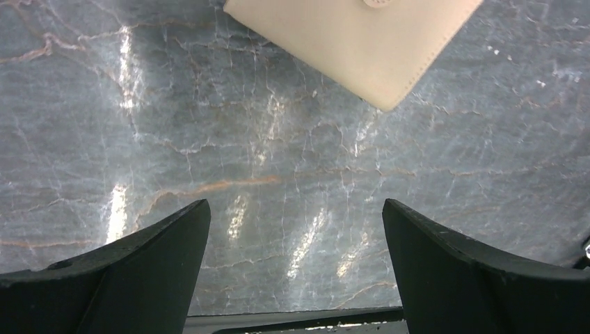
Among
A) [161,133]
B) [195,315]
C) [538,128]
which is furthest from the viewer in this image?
[195,315]

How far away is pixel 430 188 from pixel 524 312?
21.0 centimetres

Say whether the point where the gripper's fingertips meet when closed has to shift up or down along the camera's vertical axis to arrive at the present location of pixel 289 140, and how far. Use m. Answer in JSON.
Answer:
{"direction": "up", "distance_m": 0.036}

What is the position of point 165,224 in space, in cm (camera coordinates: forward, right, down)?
(10.6, -4.8, 2.0)

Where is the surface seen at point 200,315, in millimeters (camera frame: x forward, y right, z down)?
(278, -93, 137)

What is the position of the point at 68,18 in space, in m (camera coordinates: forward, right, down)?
(0.124, -0.096, -0.062)

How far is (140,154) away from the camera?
0.551 feet

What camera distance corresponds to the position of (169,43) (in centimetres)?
13.9

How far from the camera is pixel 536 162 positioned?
275 mm

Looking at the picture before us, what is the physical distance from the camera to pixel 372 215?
0.26m

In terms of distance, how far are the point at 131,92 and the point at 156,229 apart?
0.08m

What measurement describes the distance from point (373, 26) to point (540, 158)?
0.23 metres

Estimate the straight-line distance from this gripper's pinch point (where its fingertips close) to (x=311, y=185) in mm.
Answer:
68

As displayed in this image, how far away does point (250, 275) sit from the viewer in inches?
10.27

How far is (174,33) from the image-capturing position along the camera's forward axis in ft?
0.45

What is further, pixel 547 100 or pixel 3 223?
pixel 547 100

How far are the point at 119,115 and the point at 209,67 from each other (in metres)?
0.05

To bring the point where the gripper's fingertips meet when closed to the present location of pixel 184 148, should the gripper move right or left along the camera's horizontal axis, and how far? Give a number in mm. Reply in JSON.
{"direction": "left", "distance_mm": 64}

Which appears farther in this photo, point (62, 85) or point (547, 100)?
point (547, 100)

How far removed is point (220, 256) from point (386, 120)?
0.527ft

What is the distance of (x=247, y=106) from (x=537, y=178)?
29.2 cm

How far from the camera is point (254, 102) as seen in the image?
16.8cm

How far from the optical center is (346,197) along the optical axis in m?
0.23

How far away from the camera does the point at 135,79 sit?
144mm

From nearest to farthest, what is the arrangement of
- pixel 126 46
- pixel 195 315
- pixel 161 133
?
pixel 126 46, pixel 161 133, pixel 195 315

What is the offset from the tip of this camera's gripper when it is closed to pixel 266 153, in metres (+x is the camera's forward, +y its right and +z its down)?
(0.041, -0.019, -0.028)
